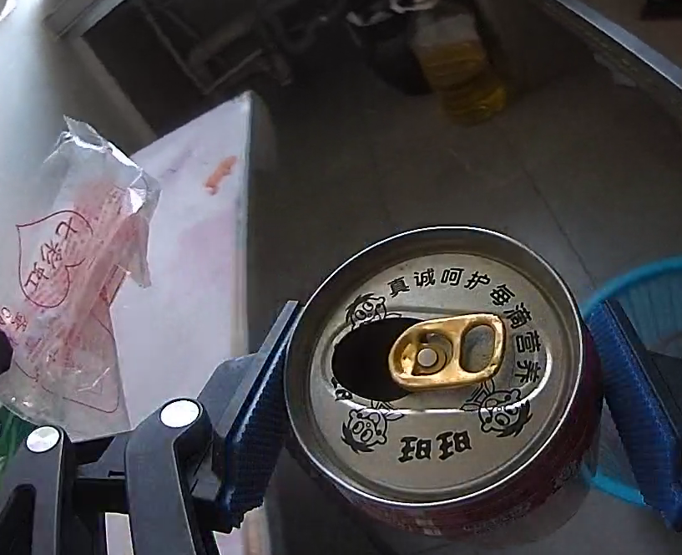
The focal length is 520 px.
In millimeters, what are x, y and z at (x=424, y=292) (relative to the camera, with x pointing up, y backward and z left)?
(-3, -105, -17)

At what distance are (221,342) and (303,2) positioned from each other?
1.38 m

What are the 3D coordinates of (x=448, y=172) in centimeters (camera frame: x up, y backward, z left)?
(22.1, -105.3, -22.7)

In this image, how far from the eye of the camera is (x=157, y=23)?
151.5 centimetres

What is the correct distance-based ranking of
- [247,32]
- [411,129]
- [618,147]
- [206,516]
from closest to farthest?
[206,516] < [618,147] < [411,129] < [247,32]

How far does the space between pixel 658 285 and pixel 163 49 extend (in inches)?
65.02

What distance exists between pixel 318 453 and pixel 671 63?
49.9 cm

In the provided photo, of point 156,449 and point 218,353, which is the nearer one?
point 156,449

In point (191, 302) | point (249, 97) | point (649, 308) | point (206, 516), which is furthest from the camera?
point (249, 97)

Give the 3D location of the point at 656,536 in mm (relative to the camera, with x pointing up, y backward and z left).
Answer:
(-326, -467, -340)

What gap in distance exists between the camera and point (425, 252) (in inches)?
4.33

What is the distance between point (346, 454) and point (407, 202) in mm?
1001

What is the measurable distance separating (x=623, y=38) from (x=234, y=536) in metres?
0.58

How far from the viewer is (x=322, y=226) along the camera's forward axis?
1.17 m

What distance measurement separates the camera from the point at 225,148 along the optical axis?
1.745 feet

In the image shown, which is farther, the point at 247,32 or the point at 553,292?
the point at 247,32

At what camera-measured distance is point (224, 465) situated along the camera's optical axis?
0.271ft

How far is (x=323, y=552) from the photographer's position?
2.278 feet

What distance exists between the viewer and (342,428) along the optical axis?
9.6 cm

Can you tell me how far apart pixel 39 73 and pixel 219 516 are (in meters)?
1.31

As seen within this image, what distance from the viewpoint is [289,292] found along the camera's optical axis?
1095mm

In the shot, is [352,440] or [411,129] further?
[411,129]

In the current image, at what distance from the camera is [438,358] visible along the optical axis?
3.73 inches
